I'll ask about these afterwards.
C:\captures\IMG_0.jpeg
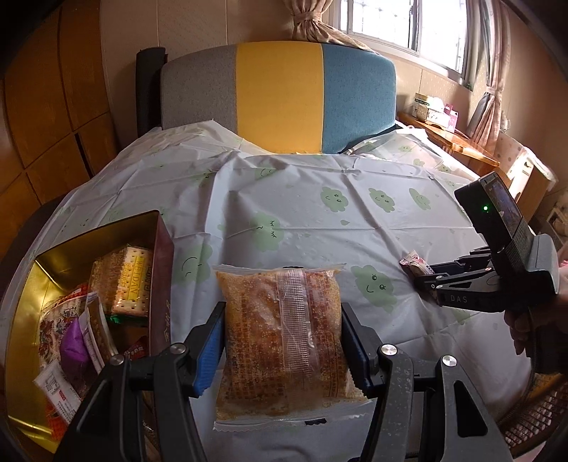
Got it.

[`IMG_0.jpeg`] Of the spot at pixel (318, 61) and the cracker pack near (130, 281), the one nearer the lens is the cracker pack near (130, 281).
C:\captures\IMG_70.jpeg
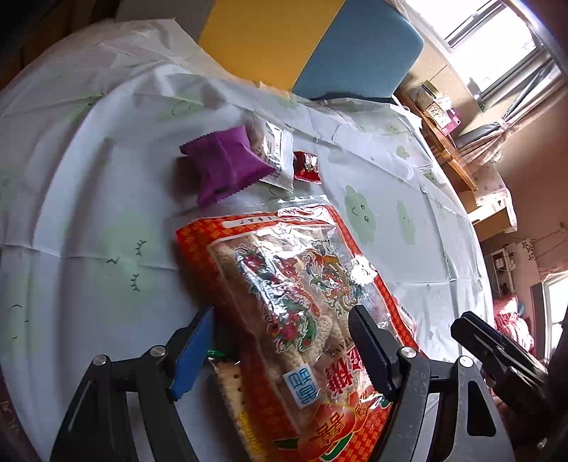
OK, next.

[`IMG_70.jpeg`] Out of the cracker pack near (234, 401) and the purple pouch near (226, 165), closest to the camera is the cracker pack.
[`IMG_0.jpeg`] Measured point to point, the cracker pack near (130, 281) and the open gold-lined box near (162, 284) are 0.033 m apart.
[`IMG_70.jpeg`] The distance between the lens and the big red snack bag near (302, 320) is 0.111 m.
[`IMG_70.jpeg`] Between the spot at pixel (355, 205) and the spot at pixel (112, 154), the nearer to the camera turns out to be the spot at pixel (112, 154).
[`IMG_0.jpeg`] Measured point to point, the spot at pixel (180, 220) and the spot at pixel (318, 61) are 0.905 m apart.
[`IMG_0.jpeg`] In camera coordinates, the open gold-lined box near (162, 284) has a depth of 0.184 m.
